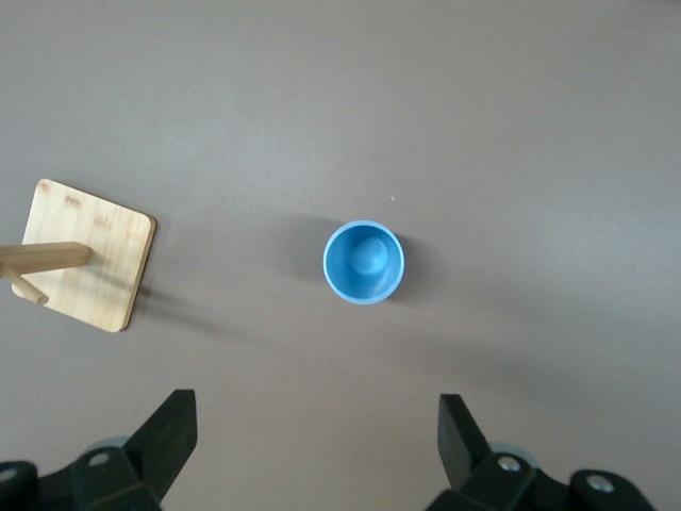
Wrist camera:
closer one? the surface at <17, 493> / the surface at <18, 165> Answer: the surface at <17, 493>
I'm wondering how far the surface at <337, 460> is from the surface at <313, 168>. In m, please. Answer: 0.371 m
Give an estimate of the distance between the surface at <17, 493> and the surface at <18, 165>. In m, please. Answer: 0.587 m
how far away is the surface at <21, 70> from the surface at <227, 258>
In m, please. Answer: 0.354 m
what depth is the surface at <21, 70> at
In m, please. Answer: 0.520 m
